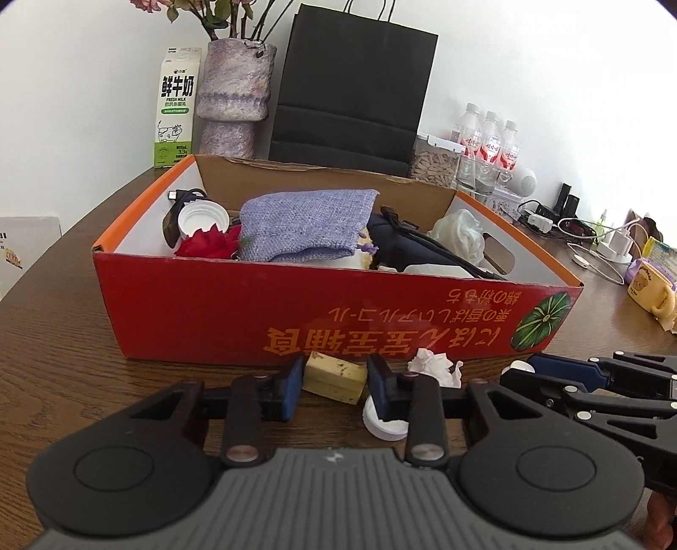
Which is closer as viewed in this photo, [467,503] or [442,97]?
[467,503]

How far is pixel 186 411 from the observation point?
7.3 centimetres

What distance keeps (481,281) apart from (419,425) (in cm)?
11.5

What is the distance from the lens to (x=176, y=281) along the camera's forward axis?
12.8cm

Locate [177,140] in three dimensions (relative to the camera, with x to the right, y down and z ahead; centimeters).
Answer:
(-28.7, -25.8, 47.9)

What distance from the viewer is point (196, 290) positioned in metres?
0.132

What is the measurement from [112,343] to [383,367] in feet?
0.536

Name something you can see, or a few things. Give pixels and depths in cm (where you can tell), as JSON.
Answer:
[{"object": "purple cloth pouch", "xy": [309, 224], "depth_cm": 19.9}, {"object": "red cardboard box", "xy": [203, 309], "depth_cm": 13.9}, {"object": "yellow block", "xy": [337, 377], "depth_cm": 15.1}, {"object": "yellow mug", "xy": [650, 292]}]

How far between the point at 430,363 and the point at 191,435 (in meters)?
0.138

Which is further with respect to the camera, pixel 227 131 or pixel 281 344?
pixel 227 131

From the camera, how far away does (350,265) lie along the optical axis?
18.9 centimetres

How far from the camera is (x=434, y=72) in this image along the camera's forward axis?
54.8cm

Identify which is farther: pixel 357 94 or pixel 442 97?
pixel 442 97

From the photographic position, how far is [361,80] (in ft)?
1.511

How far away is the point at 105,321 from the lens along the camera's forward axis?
17.3 cm

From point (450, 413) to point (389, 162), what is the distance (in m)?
0.524

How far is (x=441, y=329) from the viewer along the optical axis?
179 millimetres

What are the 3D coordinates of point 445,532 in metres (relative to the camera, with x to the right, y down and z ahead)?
(0.017, 0.039, 0.036)
